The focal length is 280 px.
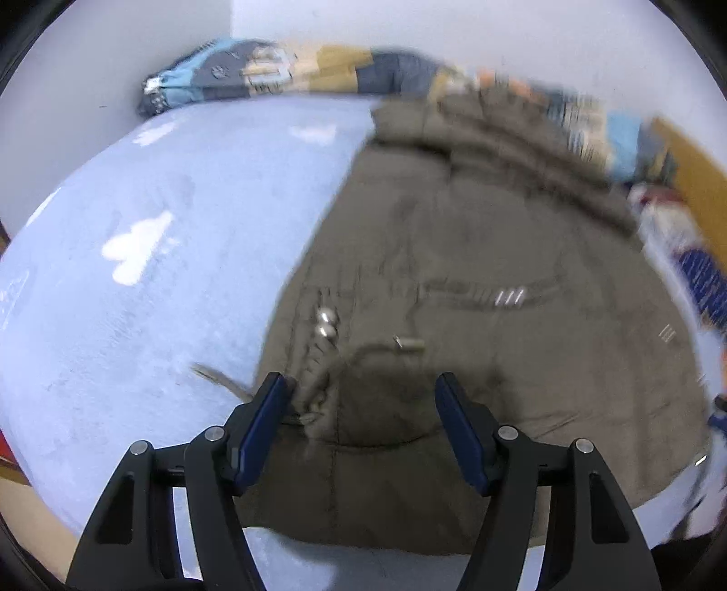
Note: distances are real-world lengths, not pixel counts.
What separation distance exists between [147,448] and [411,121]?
13.57 inches

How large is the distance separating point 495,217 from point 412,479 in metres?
0.221

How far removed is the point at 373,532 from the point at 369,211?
19.8 centimetres

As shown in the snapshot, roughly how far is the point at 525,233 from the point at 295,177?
24.1cm

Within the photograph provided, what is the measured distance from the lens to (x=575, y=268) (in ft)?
0.666

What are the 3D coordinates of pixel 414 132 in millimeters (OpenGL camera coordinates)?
(57, 186, -257)

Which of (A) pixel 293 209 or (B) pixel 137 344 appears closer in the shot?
(B) pixel 137 344

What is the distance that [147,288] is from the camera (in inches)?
7.14

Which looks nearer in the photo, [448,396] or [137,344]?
[448,396]

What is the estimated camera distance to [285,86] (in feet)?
1.634

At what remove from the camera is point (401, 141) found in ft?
0.886

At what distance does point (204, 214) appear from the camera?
0.234 metres

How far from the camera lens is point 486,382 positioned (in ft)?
0.465

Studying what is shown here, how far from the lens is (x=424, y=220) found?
0.674 ft

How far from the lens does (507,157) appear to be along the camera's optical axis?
0.822 ft

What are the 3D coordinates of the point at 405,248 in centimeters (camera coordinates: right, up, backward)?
(2.9, 3.8, -18.6)

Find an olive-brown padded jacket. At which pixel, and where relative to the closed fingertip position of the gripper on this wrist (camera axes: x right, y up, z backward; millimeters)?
[477,255], offset (88, 72, -67)

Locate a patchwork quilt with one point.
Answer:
(254, 72)

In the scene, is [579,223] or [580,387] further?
[579,223]

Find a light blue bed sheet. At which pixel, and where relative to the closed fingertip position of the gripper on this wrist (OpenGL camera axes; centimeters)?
(159, 273), offset (-17.1, 6.1, -6.0)
